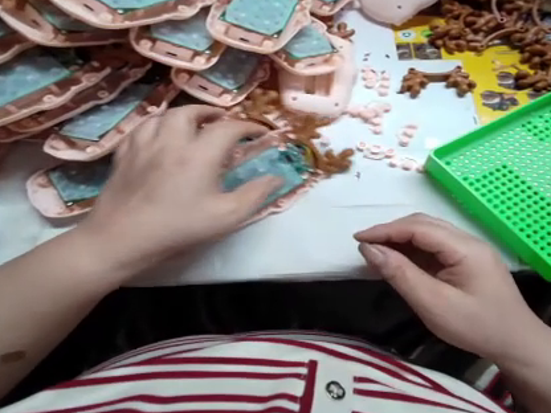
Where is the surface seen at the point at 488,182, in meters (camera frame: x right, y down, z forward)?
(0.166, -0.023, 0.313)

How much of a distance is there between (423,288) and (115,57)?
0.288m

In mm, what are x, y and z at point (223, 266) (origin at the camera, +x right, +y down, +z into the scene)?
(-35, 55, 332)

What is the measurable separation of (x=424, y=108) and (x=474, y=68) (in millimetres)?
84

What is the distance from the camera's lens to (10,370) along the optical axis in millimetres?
265

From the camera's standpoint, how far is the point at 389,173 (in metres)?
0.336

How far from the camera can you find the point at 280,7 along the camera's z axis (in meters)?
0.309

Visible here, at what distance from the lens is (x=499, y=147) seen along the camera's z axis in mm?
322

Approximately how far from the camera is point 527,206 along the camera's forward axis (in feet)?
0.996

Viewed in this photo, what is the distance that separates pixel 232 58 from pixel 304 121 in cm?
9.5

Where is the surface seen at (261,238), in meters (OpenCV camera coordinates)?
(-0.008, 0.029, 0.328)

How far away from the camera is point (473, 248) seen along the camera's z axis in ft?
0.763

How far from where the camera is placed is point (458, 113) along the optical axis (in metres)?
0.347

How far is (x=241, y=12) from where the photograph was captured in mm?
295

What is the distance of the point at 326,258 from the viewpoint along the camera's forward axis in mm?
317
